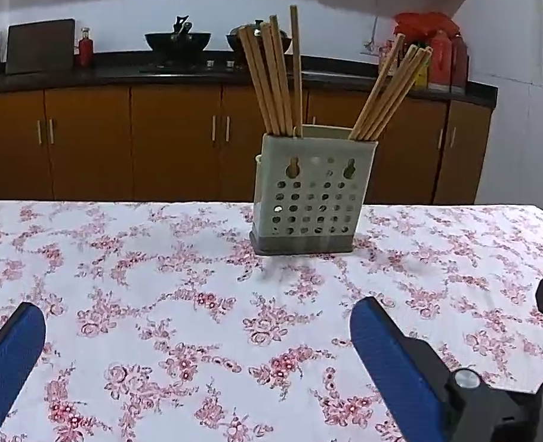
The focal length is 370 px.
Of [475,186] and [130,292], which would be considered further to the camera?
[475,186]

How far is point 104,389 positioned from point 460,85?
2319mm

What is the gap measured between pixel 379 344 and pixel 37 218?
1.597 feet

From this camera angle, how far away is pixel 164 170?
1.534 metres

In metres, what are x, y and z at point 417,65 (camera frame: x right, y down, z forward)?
(0.157, -0.154, 0.336)

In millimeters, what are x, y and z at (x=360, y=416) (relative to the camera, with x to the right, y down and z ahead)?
(72, 143, 241)

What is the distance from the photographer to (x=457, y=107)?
5.676ft

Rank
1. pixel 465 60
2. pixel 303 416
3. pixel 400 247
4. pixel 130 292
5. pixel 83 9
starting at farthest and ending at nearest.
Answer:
pixel 465 60, pixel 83 9, pixel 400 247, pixel 130 292, pixel 303 416

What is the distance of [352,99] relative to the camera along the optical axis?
1.595 m

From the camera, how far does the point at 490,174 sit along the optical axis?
1.894m

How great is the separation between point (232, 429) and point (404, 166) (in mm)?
1785

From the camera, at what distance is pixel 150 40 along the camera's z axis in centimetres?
149.5

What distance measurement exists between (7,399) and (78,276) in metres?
0.302

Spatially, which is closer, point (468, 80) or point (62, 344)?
point (62, 344)

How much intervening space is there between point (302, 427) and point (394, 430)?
0.070 metres

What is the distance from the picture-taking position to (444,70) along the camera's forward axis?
6.002 ft

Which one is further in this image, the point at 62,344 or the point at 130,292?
the point at 130,292

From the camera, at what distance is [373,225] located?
54.7cm

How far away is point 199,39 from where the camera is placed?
1.508m

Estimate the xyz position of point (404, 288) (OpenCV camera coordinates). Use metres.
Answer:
(0.155, 0.078, 0.401)

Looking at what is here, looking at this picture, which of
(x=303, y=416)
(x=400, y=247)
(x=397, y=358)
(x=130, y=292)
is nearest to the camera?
(x=397, y=358)

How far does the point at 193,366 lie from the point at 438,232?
445 mm

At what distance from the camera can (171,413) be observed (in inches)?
8.81
